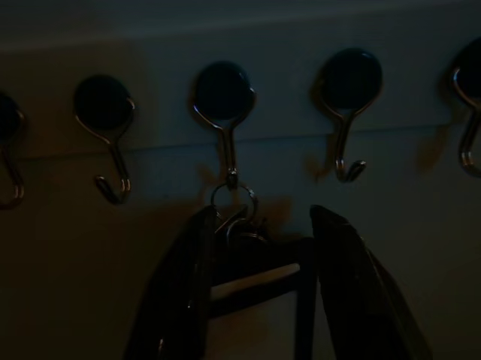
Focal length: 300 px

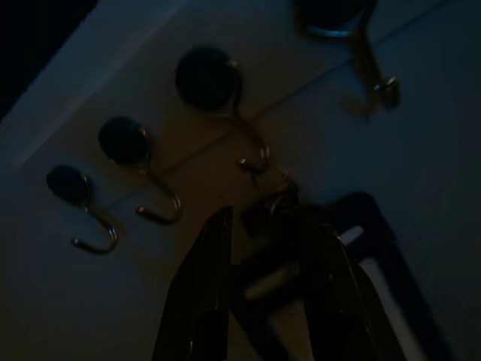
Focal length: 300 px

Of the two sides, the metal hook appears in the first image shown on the right.
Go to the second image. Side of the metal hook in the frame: left.
